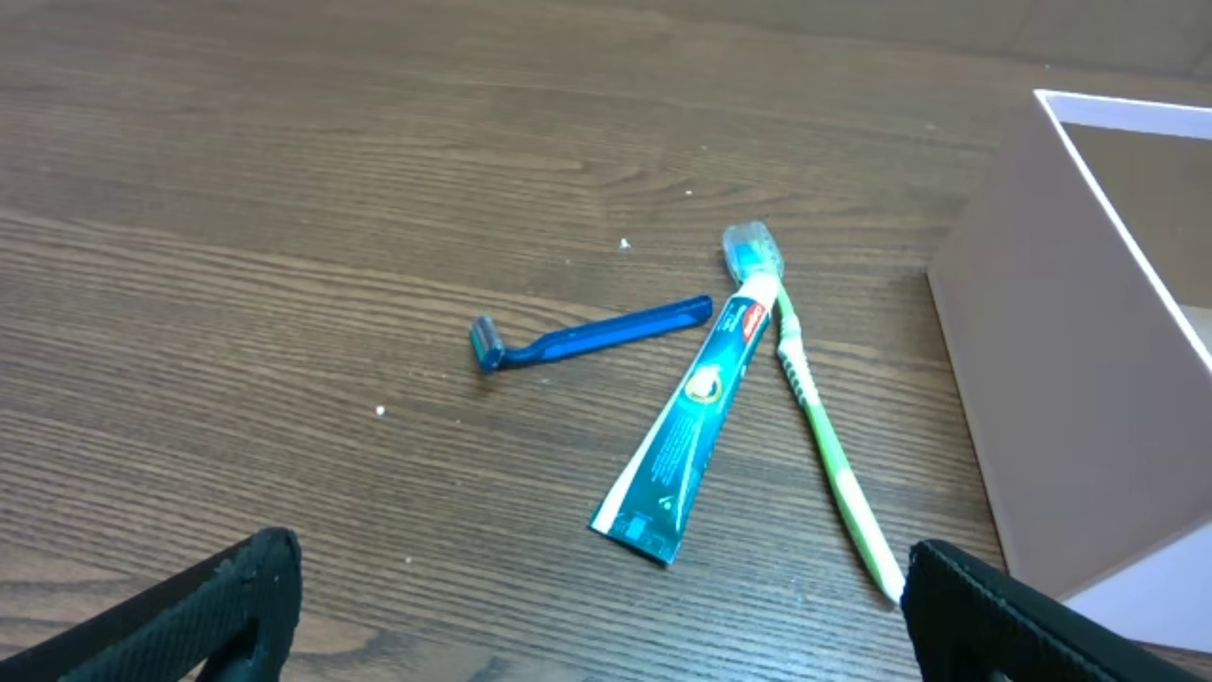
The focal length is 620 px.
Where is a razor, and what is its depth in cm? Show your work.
Location: (588, 336)
Opposite edges: (472, 345), (699, 325)
Size in pixels = √((699 - 472)² + (345 - 325)²) = 228 px
Physical size ≈ 10.7 cm
Distance = focal length × physical size / size in pixels = 620 × 10.7 / 228 = 29.1 cm
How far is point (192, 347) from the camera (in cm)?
27.5
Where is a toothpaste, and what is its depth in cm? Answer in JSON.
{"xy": [692, 421], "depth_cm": 24.4}
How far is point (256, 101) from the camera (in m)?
0.41
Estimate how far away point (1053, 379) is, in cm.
21.2
